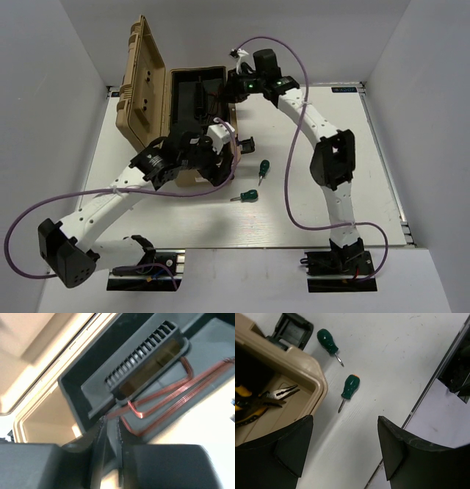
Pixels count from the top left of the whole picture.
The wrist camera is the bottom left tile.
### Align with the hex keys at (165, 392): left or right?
Right

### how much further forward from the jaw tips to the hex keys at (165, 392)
6.8cm

